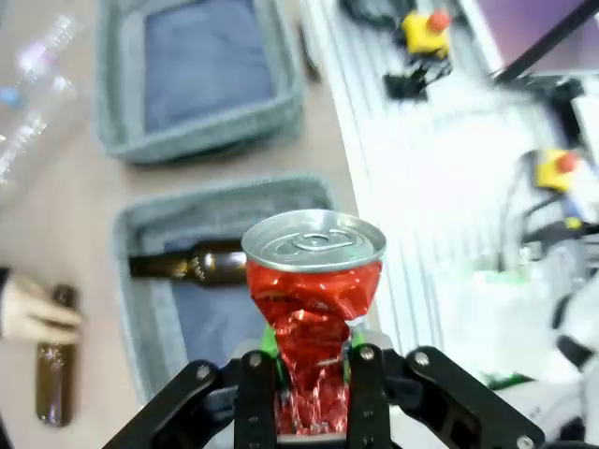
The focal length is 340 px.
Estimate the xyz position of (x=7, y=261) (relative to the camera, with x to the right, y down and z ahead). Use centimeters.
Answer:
(-41.9, 4.6, 35.6)

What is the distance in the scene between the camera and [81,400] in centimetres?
34.8

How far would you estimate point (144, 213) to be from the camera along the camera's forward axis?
1.052ft

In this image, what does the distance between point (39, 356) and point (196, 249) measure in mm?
257

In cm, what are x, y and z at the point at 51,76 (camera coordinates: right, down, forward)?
(-38.6, -23.8, 38.7)

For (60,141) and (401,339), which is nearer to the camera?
(60,141)

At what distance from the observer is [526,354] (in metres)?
0.36

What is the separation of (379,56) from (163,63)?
393 mm

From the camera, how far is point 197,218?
0.36 meters

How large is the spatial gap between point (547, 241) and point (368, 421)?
62.5cm

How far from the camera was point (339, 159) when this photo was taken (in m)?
0.41

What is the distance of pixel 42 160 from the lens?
0.37 metres

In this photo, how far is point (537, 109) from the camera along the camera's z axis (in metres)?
0.58

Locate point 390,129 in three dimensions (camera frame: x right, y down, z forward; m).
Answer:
(0.158, -0.173, 0.558)

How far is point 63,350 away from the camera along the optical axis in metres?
0.32

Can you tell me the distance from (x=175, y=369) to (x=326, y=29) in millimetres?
620

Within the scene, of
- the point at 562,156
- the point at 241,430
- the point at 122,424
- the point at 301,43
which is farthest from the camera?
the point at 562,156

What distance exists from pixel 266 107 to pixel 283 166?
0.11 metres

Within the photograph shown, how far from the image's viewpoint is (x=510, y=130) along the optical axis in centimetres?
57.8

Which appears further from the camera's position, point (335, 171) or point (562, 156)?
point (562, 156)

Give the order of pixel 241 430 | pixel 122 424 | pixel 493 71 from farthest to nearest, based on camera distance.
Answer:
pixel 493 71
pixel 122 424
pixel 241 430

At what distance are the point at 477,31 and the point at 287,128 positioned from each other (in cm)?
50.2

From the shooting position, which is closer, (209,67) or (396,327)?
(209,67)
